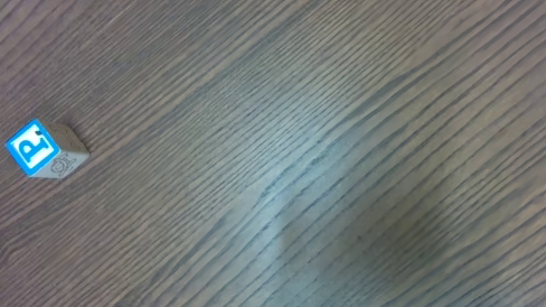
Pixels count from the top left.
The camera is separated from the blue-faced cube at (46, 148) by 0.249 m.
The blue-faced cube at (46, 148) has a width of 0.042 m.
